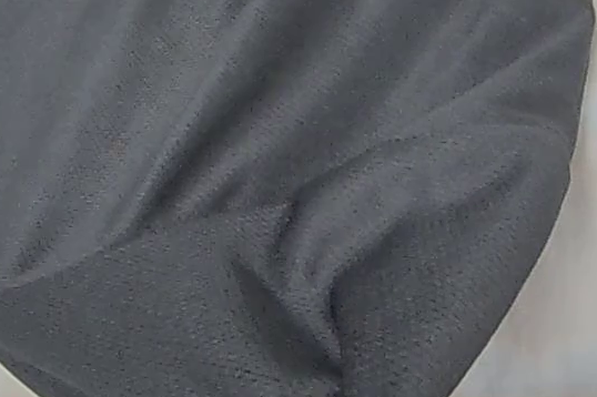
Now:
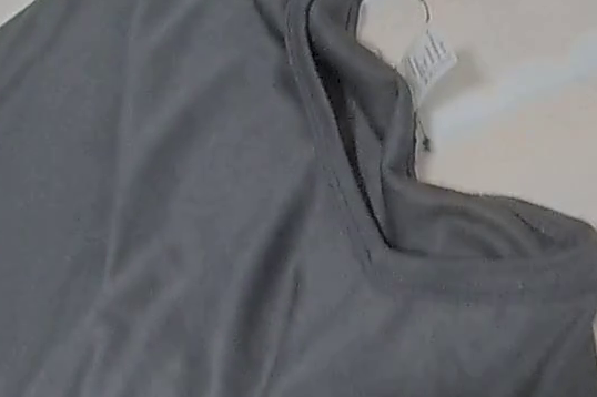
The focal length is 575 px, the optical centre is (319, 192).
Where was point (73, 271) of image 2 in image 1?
out of view
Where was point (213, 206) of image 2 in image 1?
out of view
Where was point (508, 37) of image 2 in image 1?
out of view
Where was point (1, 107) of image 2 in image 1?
out of view
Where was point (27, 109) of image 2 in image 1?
out of view
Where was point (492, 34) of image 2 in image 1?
out of view
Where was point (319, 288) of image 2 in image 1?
out of view
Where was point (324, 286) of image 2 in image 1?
out of view
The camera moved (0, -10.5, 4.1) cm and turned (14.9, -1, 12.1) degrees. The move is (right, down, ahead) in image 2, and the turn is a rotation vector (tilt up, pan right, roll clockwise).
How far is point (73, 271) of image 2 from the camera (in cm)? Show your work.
Same point in image 1: out of view, so can't triangulate
Depth ≈ 24.7 cm
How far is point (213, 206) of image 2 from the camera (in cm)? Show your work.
Same point in image 1: out of view, so can't triangulate
Depth ≈ 23.0 cm
